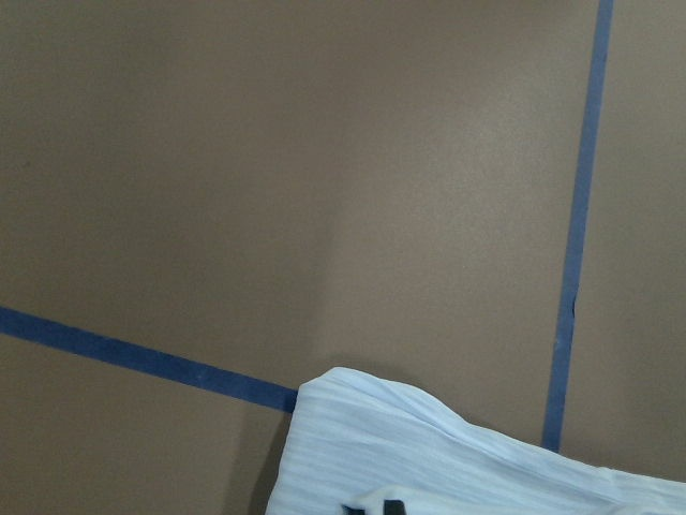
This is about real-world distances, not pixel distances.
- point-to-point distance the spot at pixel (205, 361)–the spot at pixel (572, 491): 178 millimeters
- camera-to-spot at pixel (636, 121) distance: 292 millimeters
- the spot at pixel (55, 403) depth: 196 millimeters
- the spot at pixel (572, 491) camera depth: 231 millimeters
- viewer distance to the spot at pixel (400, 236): 243 millimeters
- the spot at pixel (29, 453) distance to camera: 190 millimeters
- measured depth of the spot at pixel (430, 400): 224 millimeters
